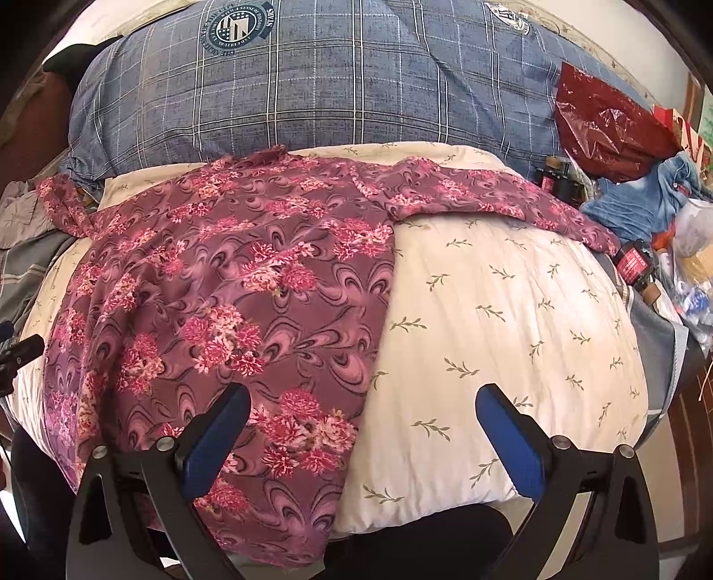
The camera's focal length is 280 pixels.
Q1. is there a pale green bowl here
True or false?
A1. false

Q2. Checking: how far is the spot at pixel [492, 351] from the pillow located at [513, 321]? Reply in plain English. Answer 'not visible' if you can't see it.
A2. As the crow flies, the spot at pixel [492, 351] to the pillow located at [513, 321] is 3.5 centimeters.

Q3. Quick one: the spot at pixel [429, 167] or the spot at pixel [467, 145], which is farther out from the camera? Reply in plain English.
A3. Of the spot at pixel [467, 145] and the spot at pixel [429, 167], the more remote from the camera is the spot at pixel [467, 145].

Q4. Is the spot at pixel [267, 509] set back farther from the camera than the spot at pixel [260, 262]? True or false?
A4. false

